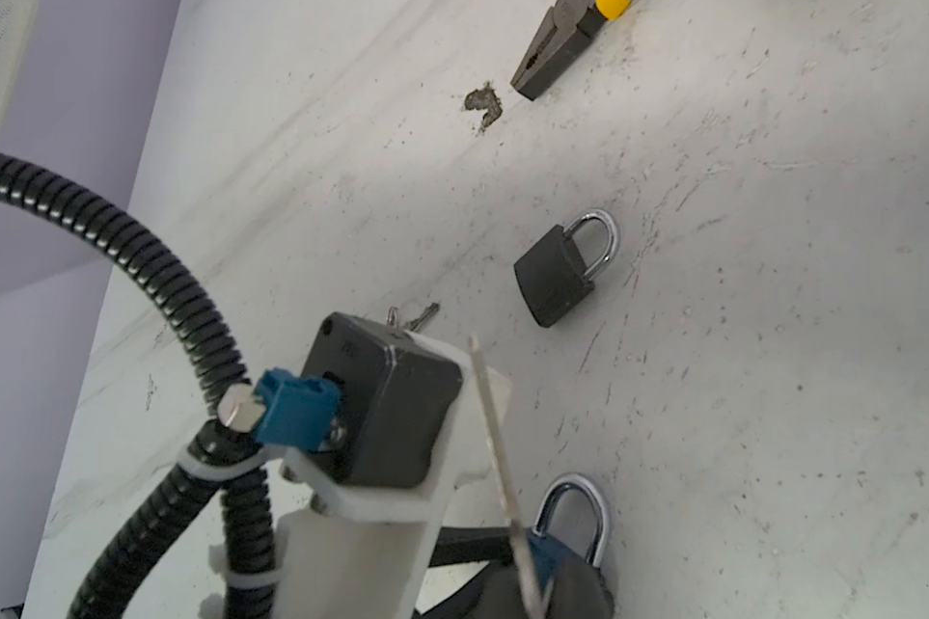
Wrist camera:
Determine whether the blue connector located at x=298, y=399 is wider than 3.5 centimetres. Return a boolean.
false
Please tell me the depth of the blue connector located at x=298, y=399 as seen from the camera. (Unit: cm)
14.1 centimetres or so.
